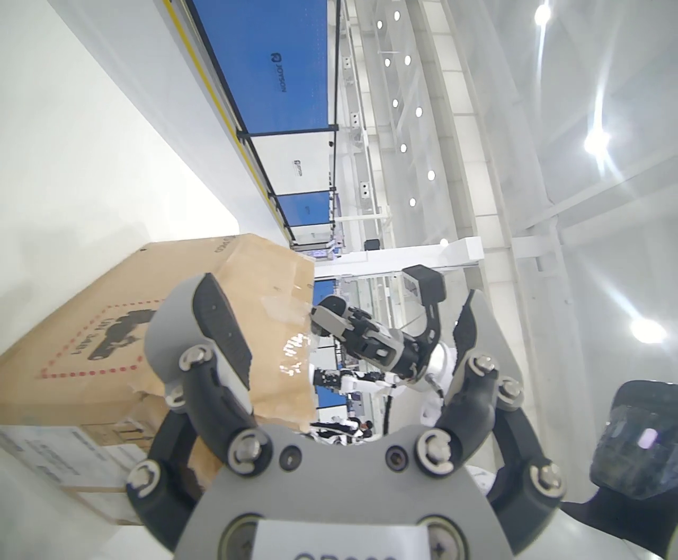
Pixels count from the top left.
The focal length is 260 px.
Input: Less than 7 metres from the camera: is that where the spot at pixel (243, 183) is? (yes/no)
Output: yes
Input: Quick one: depth of the spot at pixel (372, 329)?
Output: Seen from the camera, the spot at pixel (372, 329) lies at a depth of 0.31 metres.
Input: Tell me how far it is between the spot at pixel (547, 303) and the spot at pixel (508, 212).
Output: The actual distance between the spot at pixel (547, 303) and the spot at pixel (508, 212) is close to 1.95 metres.
Input: Please verify whether the lens is less than 0.36 metres from the spot at pixel (117, 416). (yes/no)
Output: yes
Input: What's the range from the camera to the spot at pixel (547, 303)?
Output: The range from the camera to the spot at pixel (547, 303) is 4.60 metres.
